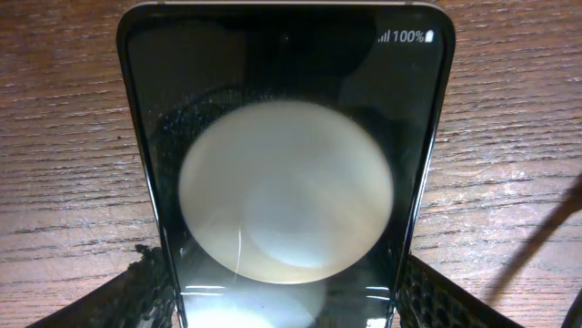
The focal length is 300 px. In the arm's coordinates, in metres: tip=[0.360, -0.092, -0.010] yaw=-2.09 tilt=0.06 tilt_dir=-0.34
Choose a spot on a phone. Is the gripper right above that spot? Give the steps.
Phone: at (275, 68)
Going straight down, the gripper lands at: (288, 269)
Gap right in the picture ≈ -0.003 m
Gap up in the picture ≈ 0.063 m
Picture right, in the arm's axes = (cos(yaw), sin(yaw)) = (cos(-2.09), sin(-2.09)) = (-0.496, -0.868)
Picture up, in the arm's axes = (-sin(yaw), cos(yaw)) = (0.868, -0.496)
Move = gap right × picture right + gap up × picture up = -0.003 × (-0.496, -0.868) + 0.063 × (0.868, -0.496) = (0.056, -0.029) m
Goal = tip + move = (0.360, -0.092) + (0.056, -0.029) = (0.416, -0.121) m
Distance to move = √(0.056² + (-0.029)²) = 0.063 m
Lined up (within 0.02 m)? 0.063 ≥ 0.02, so no
